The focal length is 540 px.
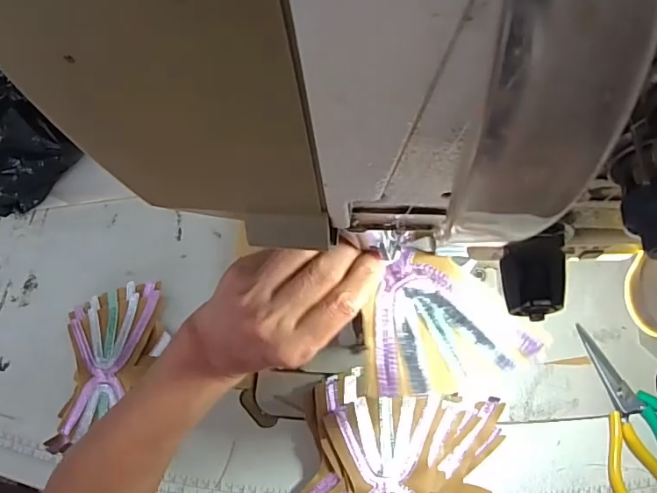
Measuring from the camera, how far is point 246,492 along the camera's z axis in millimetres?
409

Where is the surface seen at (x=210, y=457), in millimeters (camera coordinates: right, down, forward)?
(-97, 181, 424)

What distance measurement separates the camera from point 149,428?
1.034 ft

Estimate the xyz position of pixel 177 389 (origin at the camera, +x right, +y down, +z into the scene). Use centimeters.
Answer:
(-9.1, 8.9, 31.3)

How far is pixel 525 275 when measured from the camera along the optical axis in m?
0.161

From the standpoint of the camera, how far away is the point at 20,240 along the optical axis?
1.783ft

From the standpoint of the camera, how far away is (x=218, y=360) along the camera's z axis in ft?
1.031

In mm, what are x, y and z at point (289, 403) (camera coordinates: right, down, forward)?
(-32, 135, 448)

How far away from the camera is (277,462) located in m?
0.421

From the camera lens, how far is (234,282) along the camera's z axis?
28.8cm

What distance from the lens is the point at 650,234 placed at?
0.109m

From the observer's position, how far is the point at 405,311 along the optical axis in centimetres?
29.4
